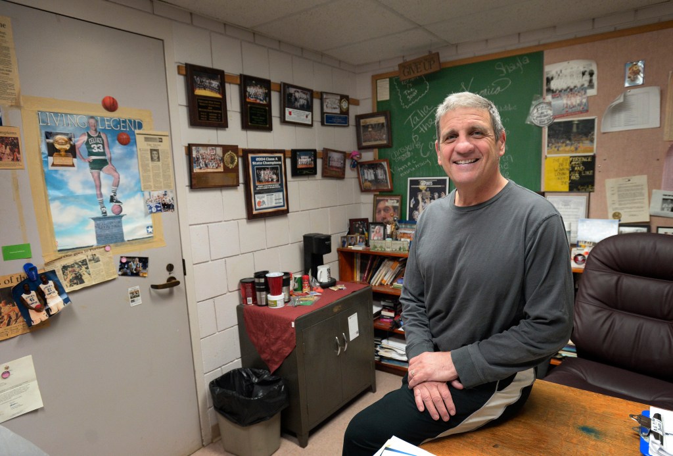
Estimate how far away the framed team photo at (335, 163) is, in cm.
340.0
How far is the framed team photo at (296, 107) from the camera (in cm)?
299.8
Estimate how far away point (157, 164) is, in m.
2.184
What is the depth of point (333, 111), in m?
3.387
